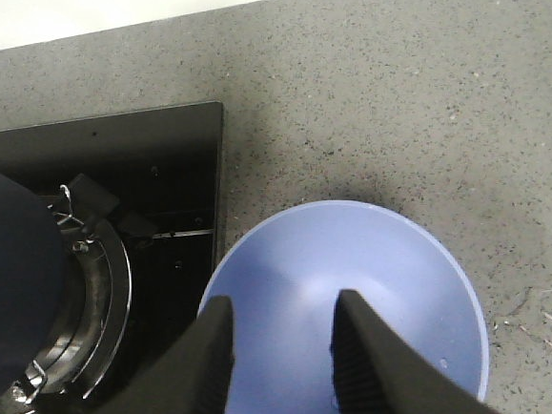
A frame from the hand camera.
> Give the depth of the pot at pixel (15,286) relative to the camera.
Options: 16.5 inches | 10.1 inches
10.1 inches
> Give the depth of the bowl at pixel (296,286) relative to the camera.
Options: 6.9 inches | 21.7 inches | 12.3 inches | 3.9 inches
12.3 inches
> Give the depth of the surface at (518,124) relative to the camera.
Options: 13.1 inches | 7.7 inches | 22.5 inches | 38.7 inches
13.1 inches
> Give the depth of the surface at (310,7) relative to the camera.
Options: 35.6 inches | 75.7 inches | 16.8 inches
16.8 inches
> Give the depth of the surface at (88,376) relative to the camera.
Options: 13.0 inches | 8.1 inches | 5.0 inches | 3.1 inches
13.0 inches
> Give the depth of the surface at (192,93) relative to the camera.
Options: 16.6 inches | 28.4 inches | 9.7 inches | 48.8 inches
16.6 inches
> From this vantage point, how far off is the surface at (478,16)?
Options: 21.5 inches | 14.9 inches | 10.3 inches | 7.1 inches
14.9 inches
